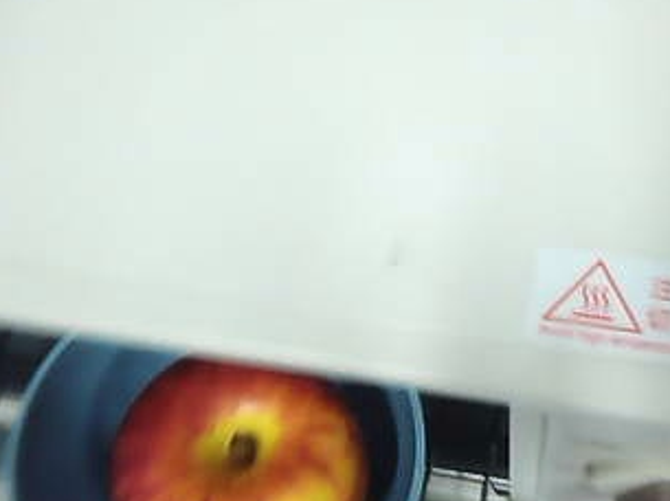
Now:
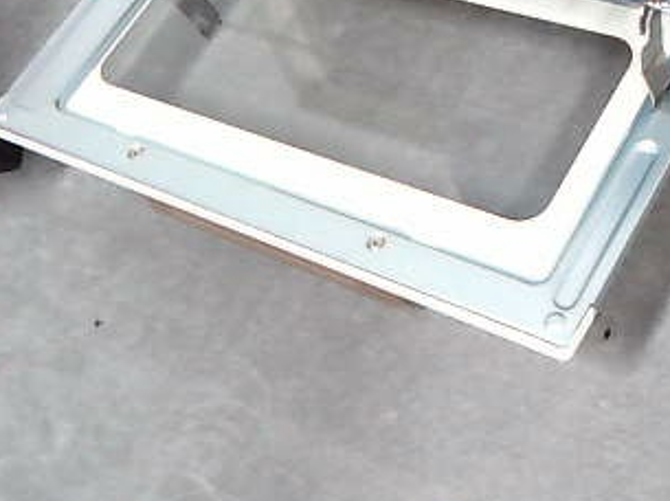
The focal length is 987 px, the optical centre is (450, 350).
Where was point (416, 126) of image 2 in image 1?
out of view
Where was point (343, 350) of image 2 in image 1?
out of view
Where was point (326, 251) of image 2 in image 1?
out of view
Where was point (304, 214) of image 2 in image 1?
out of view
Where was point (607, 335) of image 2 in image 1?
out of view
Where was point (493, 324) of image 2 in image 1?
out of view
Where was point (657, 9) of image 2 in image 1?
out of view
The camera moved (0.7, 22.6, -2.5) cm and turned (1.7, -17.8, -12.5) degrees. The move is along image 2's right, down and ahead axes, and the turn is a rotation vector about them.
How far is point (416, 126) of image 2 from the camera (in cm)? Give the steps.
Same point in image 1: out of view, so can't triangulate
Depth ≈ 43.7 cm
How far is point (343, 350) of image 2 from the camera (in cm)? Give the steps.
Same point in image 1: out of view, so can't triangulate
Depth ≈ 39.6 cm
